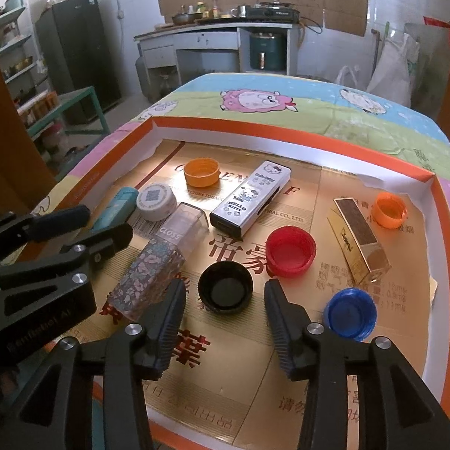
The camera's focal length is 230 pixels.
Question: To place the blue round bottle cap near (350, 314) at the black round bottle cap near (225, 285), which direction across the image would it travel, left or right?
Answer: Left.

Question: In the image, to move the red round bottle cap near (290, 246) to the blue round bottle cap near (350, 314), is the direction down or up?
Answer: Down.

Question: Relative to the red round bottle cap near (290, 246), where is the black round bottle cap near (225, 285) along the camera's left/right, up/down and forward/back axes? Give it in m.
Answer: Left by 0.039 meters, down by 0.022 meters, back by 0.007 meters.

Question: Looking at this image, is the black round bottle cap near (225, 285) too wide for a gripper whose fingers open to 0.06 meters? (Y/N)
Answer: N.

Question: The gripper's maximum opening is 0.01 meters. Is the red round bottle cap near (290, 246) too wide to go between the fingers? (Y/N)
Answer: Y.

